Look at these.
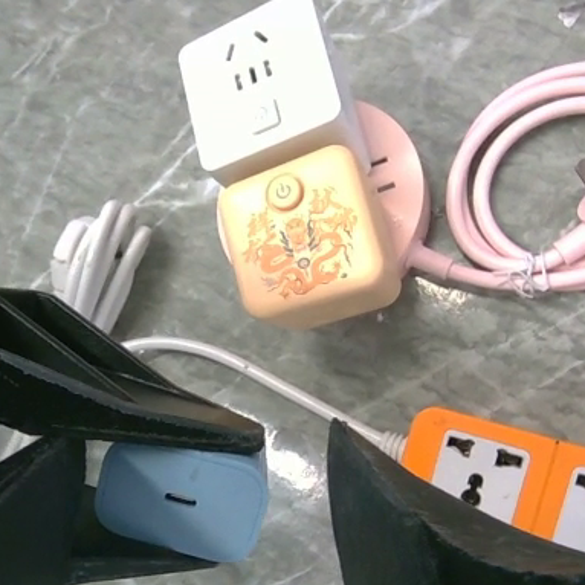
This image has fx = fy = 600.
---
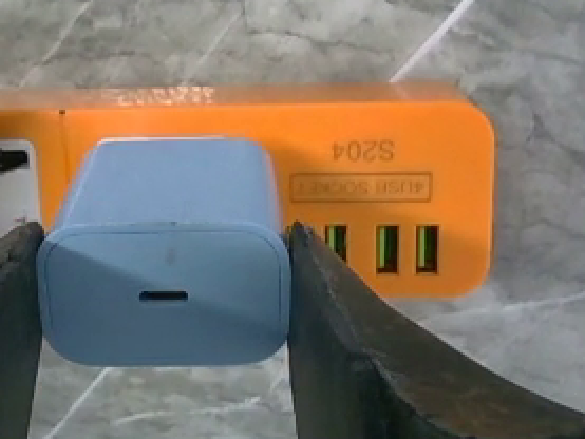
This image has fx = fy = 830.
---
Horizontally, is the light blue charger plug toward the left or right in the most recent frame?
left
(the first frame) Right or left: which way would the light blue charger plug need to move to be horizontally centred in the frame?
right
